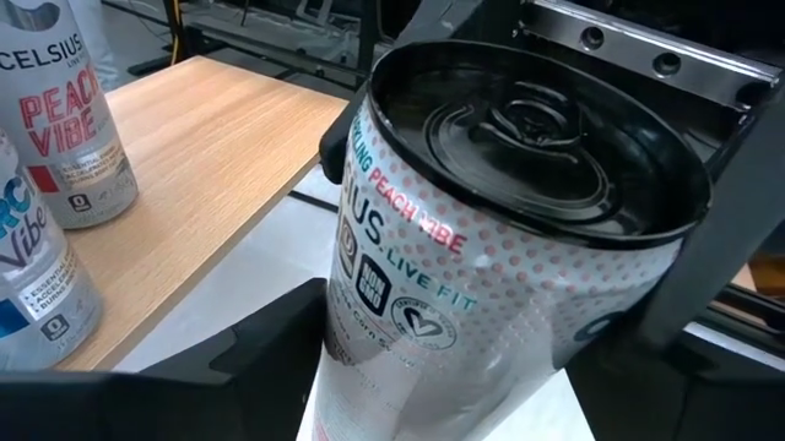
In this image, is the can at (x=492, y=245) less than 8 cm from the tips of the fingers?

yes

